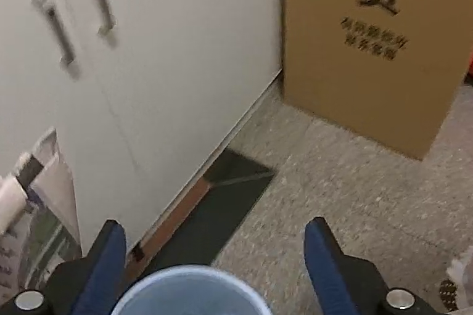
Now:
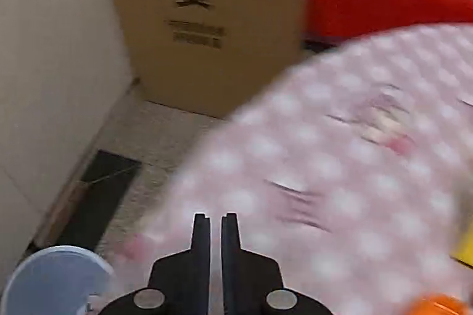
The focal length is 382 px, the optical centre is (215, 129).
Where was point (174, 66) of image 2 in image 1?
[332, 70]
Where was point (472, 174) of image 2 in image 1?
out of view
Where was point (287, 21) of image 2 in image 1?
out of view
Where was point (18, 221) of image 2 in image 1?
[130, 218]
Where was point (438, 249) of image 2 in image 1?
out of view
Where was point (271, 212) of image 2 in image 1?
out of view
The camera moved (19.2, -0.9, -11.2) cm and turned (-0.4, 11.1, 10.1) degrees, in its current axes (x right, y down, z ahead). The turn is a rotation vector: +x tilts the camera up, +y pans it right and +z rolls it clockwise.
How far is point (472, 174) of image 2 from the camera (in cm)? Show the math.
Match in image 1: out of view, so can't triangulate
Depth ≈ 17.9 cm
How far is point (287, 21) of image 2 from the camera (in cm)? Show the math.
Match in image 1: out of view, so can't triangulate
Depth ≈ 80.8 cm
